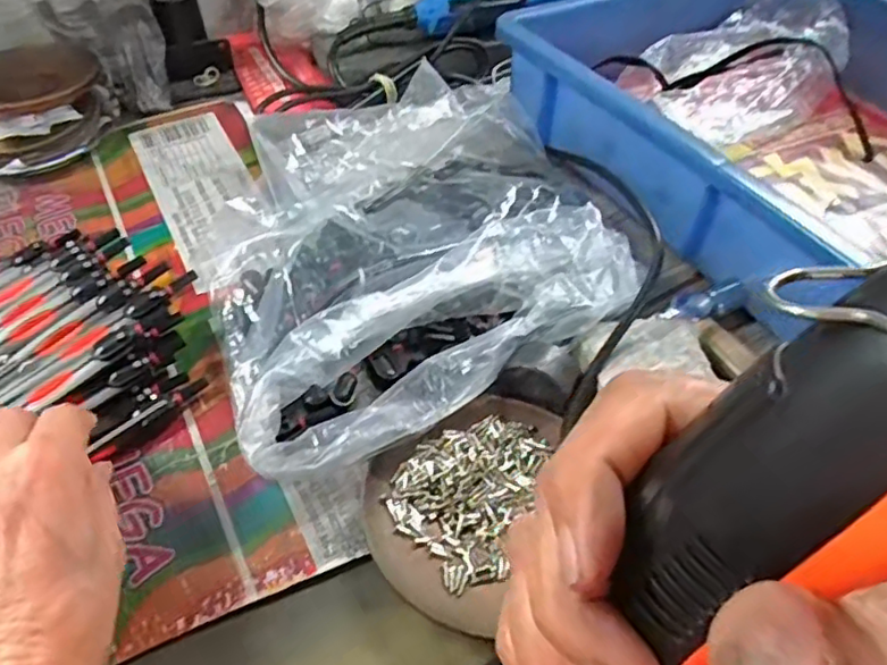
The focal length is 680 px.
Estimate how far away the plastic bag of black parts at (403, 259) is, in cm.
41.6
